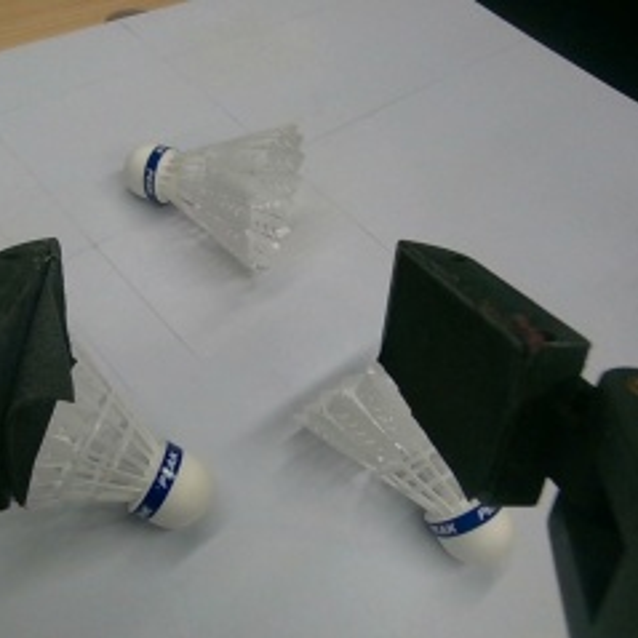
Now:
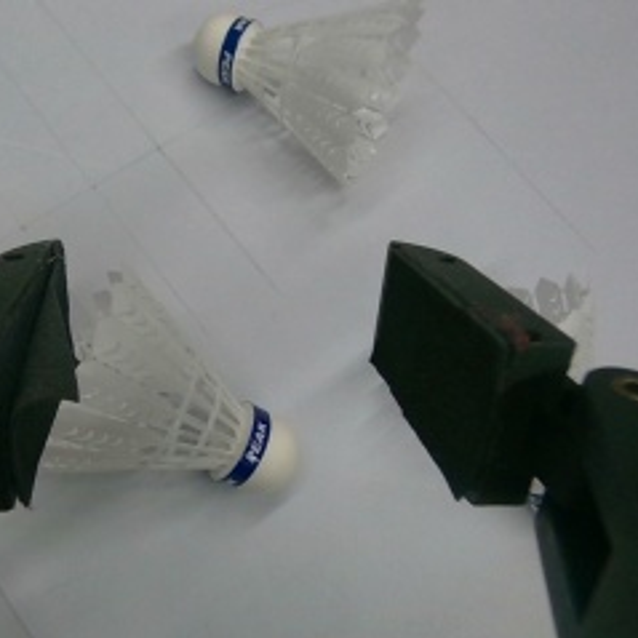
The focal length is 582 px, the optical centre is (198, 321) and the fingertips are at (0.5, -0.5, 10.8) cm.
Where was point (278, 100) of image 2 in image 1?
[196, 206]
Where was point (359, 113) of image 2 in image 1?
[264, 217]
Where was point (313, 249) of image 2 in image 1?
[227, 324]
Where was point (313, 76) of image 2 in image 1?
[221, 181]
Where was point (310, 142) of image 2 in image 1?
[225, 238]
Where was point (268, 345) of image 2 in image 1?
[187, 401]
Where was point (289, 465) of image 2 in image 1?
[203, 498]
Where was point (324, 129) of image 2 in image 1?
[231, 221]
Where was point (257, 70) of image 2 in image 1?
[176, 183]
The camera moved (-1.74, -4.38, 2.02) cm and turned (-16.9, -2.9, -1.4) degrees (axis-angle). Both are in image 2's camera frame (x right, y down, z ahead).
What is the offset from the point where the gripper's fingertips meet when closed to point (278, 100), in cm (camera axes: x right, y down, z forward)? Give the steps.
Same point in image 1: (196, 206)
Lens distortion: small
Corrected for the turn = (196, 206) rotated by (16.9, 2.9, 1.4) degrees = (233, 11)
Shift in y = 11 − 100 = -89 px
Pixels from centre = 11 − 321 = -310 px
Depth = (focal length × move down − pixels from centre × move ahead) ÷ shift = (582 × (-4.38) − (-310) × 2.02) ÷ (-89) = (-2549.16 − (-626.2)) ÷ (-89) = -1922.96 ÷ (-89) = 21.6 cm
Right of the camera = (x − centre x) × depth ÷ focal length = (278 − 198) × 21.6 ÷ 582 = 3.0 cm
Down from the camera = (y − centre y) × depth ÷ focal length = (100 − 321) × 21.6 ÷ 582 = -8.2 cm
Offset = (right, down, depth) − fingertips = (3.0, -8.2, 21.6) − (0.5, -0.5, 10.8) = (2.5, -7.7, 10.8) cm
If I closed now, would that point be between the fingertips? no
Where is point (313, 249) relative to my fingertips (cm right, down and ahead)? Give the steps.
Same point in image 1: (227, 324)
Lens distortion: small
Corrected for the turn = (227, 324) rotated by (16.9, 2.9, 1.4) degrees = (261, 148)
Shift in y = 148 − 249 = -101 px
Pixels from centre = 148 − 321 = -173 px
Depth = (focal length × move down − pixels from centre × move ahead) ÷ shift = (582 × (-4.38) − (-173) × 2.02) ÷ (-101) = (-2549.16 − (-349.46)) ÷ (-101) = -2199.7 ÷ (-101) = 21.8 cm
Right of the camera = (x − centre x) × depth ÷ focal length = (313 − 198) × 21.8 ÷ 582 = 4.3 cm
Down from the camera = (y − centre y) × depth ÷ focal length = (249 − 321) × 21.8 ÷ 582 = -2.7 cm
Offset = (right, down, depth) − fingertips = (4.3, -2.7, 21.8) − (0.5, -0.5, 10.8) = (3.8, -2.2, 11.0) cm
If I closed now, would that point be between the fingertips? no
